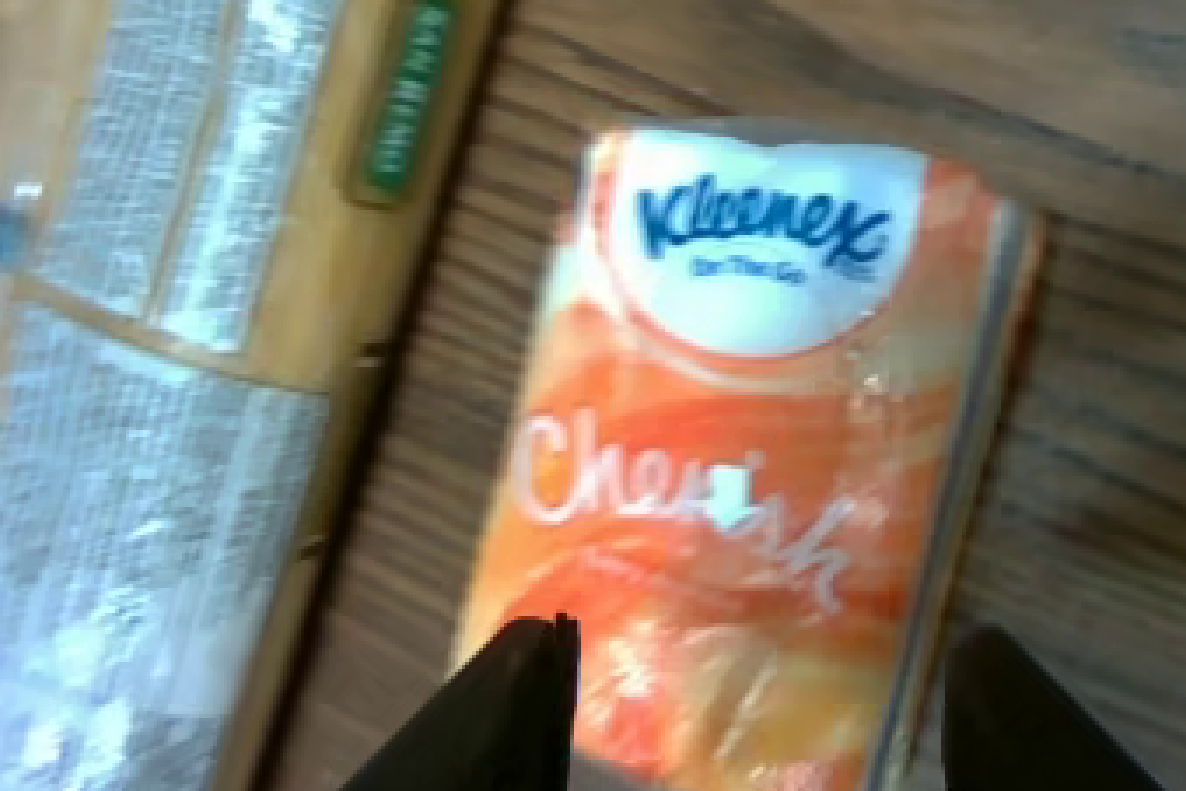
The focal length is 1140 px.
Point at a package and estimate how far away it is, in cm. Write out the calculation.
Location: (788, 281)
Endpoints: (657, 782), (824, 142)
Apparent span = √((824 − 657)² + (782 − 142)²) = 661 px
Actual span ≈ 7.0 cm
Distance from the camera = focal length × actual span ÷ apparent span = 1140 × 7.0 ÷ 661 = 12.1 cm
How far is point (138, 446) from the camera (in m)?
0.148
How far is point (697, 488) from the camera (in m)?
0.119
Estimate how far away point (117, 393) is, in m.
0.148
